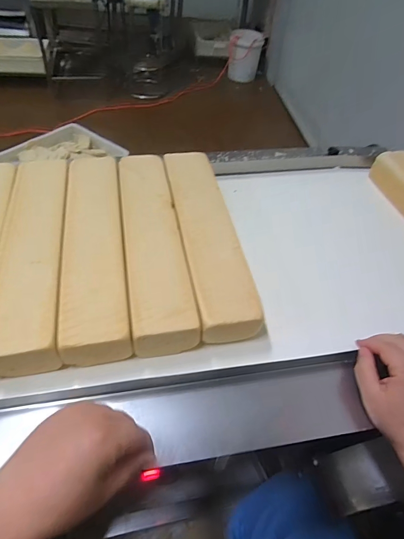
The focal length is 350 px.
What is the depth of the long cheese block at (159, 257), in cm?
51.4
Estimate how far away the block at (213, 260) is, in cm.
52.7
